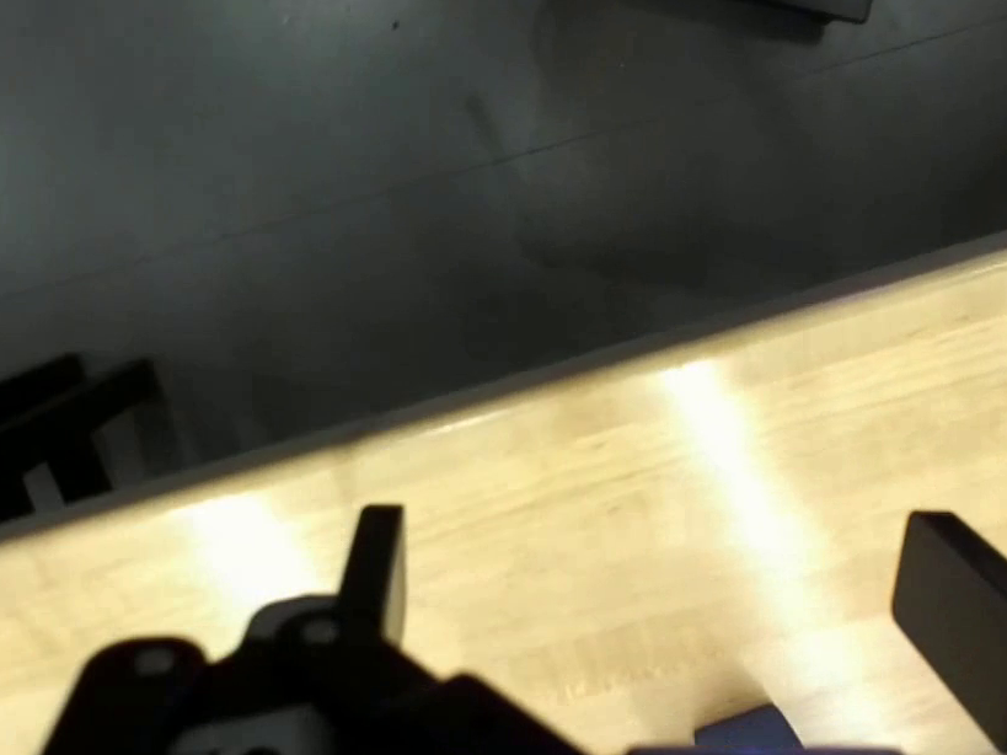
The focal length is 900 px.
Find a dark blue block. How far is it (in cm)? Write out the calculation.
Pixel: (749, 731)
Edges: (695, 730), (791, 725)
Size in the image = √((791 - 695)² + (730 - 725)²) = 96 px
Actual size ≈ 3.7 cm
Depth = focal length × actual size / size in the image = 900 × 3.7 / 96 = 34.7 cm
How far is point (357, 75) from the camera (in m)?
1.24
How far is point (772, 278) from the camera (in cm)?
134.4
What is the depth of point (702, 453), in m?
0.34
